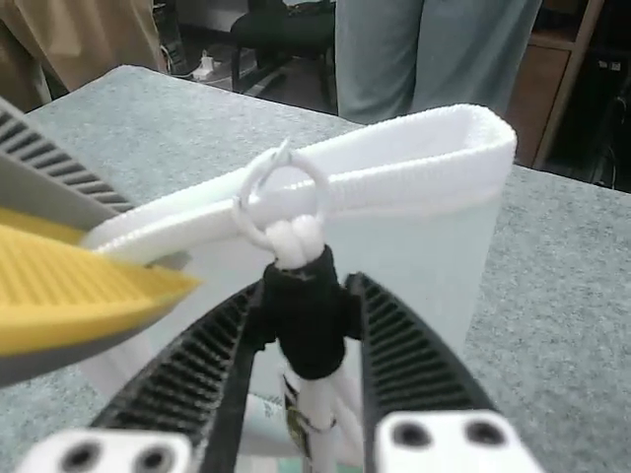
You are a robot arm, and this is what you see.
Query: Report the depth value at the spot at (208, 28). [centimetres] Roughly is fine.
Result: 201 centimetres
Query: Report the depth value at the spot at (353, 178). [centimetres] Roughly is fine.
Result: 12 centimetres
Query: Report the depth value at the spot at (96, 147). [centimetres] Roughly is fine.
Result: 53 centimetres
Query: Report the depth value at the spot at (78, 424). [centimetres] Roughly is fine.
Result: 28 centimetres
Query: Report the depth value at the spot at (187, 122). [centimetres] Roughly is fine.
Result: 56 centimetres
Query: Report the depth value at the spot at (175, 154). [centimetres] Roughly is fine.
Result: 51 centimetres
